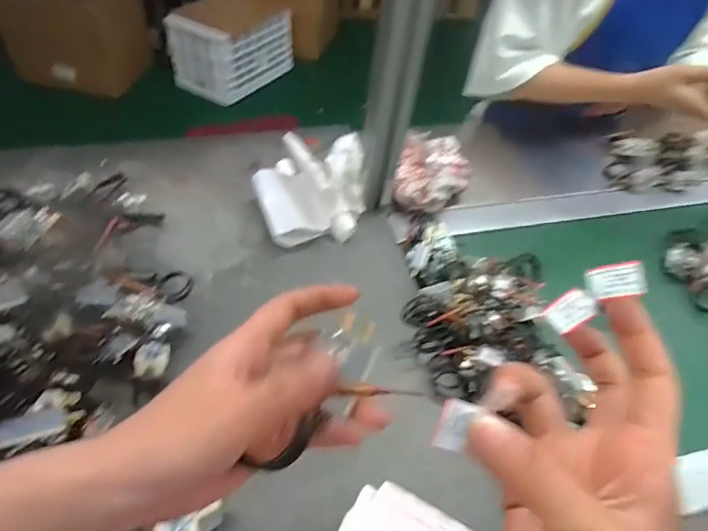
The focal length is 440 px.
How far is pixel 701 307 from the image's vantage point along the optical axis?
1.908 ft

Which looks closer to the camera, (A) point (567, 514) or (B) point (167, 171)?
(A) point (567, 514)

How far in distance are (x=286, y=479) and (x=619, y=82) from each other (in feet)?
2.22

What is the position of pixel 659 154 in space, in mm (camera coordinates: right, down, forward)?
(528, -192, 768)

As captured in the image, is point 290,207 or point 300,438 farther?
point 290,207

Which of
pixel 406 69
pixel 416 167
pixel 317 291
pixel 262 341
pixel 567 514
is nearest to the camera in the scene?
pixel 567 514

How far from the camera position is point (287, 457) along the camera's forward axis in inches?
7.84

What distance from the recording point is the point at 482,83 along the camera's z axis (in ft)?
2.50

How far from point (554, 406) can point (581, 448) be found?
0.079 ft

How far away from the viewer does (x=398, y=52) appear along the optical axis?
1.523 feet

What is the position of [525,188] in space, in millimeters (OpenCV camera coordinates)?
(354, -158, 914)

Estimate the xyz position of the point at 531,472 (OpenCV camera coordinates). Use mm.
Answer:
(64, 74, 160)

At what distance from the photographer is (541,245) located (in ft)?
2.80

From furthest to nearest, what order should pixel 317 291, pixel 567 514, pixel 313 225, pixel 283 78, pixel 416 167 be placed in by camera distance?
pixel 283 78
pixel 416 167
pixel 313 225
pixel 317 291
pixel 567 514

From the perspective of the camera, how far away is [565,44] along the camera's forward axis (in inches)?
27.46

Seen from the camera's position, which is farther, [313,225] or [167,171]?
[167,171]

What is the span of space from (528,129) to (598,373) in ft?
2.53

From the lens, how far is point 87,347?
1.353 ft

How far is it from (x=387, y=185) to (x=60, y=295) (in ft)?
1.30

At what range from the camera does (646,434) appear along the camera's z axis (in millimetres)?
177

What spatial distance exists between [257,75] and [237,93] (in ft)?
0.47

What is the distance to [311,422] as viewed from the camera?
20.1cm

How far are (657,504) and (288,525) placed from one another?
1.048ft
